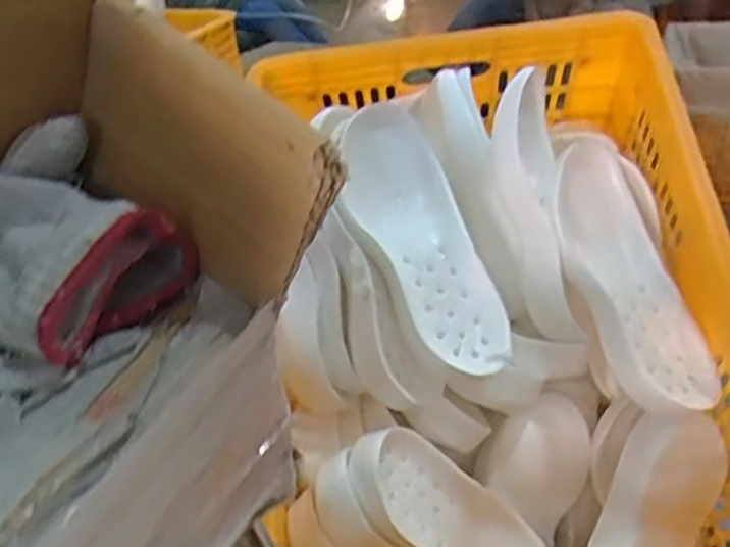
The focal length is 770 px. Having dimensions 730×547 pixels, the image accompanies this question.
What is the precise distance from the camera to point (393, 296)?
0.73 m

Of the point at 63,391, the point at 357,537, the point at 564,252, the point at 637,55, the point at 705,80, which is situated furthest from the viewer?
the point at 705,80

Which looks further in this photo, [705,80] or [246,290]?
[705,80]

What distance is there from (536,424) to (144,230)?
1.893 ft

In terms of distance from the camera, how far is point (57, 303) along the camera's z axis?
32.9 centimetres

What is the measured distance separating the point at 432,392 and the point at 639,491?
0.23m

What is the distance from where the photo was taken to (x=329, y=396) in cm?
76.5

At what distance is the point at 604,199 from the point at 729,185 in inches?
72.98

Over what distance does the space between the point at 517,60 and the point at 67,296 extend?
739 millimetres

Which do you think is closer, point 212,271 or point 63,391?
point 63,391

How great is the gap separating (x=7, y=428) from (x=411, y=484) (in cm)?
46.6

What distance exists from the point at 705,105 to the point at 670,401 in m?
2.25

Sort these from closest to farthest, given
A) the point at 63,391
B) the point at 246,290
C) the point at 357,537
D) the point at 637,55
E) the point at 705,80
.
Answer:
the point at 63,391 < the point at 246,290 < the point at 357,537 < the point at 637,55 < the point at 705,80

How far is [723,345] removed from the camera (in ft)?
2.52

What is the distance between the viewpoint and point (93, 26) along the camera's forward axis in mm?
388

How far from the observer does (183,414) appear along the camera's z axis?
1.074ft

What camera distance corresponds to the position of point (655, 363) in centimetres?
76.2

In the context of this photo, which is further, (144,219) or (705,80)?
(705,80)

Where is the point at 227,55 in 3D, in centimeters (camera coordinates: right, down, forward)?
(-19.3, -30.7, 108.2)

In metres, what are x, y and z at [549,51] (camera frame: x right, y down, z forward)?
(0.227, -0.273, 0.947)

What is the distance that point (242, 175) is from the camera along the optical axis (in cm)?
36.3

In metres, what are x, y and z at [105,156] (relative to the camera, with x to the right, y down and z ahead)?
(-0.140, -0.063, 0.413)

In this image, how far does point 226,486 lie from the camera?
0.36m
